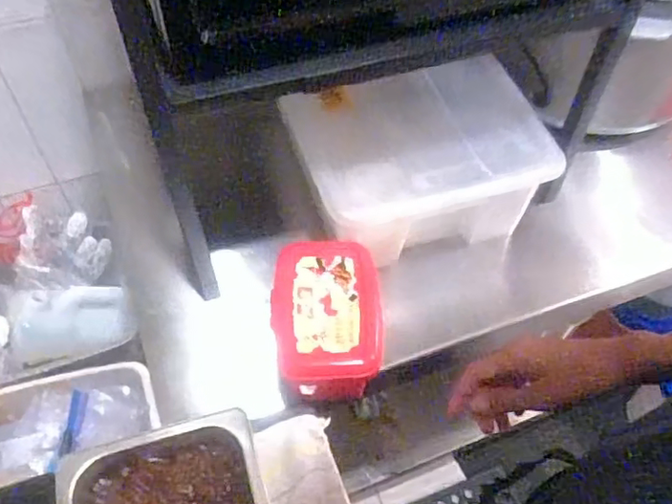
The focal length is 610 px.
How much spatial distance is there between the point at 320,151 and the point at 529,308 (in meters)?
0.317

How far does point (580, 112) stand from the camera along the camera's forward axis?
745 millimetres

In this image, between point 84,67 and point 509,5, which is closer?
point 509,5

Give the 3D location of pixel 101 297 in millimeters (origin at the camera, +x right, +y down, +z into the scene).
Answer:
(-397, 78, 1030)

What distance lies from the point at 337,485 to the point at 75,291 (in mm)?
623

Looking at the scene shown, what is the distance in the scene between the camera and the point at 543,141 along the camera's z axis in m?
0.700

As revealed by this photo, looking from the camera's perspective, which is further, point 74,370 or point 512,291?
point 74,370

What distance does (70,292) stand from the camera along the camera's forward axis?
101.2 centimetres

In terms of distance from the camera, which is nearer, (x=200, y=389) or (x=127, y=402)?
(x=200, y=389)

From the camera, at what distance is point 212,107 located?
1.762ft

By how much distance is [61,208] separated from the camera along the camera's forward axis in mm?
1066

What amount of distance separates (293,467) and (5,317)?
2.136 feet

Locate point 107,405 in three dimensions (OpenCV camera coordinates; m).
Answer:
(-0.342, 0.229, 0.907)

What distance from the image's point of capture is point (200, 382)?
683mm

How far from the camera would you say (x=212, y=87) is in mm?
523

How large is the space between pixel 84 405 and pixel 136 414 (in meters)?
0.086

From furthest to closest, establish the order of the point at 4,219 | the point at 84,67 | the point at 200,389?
the point at 4,219, the point at 84,67, the point at 200,389

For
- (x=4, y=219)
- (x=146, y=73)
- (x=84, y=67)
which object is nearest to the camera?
(x=146, y=73)

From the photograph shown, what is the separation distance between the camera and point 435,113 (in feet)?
2.394

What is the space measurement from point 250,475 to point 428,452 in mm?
763

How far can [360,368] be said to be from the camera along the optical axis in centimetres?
58.7

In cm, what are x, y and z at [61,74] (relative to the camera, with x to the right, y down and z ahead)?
(-40.3, -26.1, 89.5)

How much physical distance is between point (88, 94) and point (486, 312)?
665 millimetres
